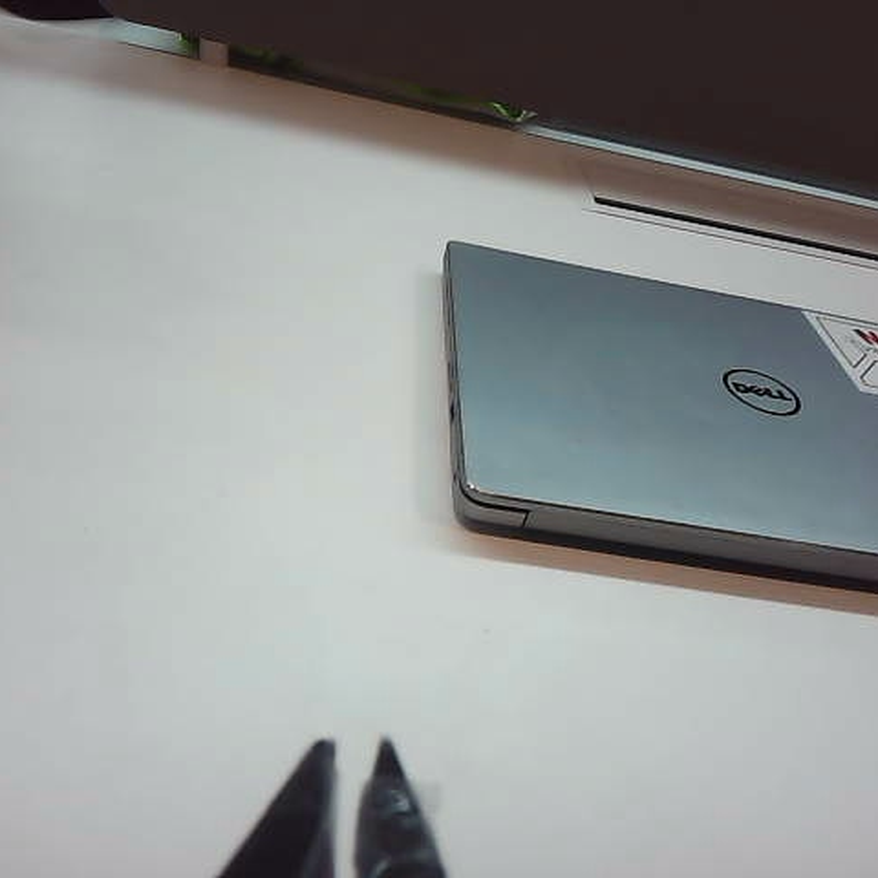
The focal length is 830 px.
Laterally, the laptop lies away from the gripper tips by 10.1 cm right.
For the fingertips to be even with the laptop, the arm must advance 28.2 cm.
Counting only the direction the gripper points, the round logo is ahead of the jaw tips by 33.0 cm.
Laterally, the round logo lies away from the gripper tips by 17.3 cm right.
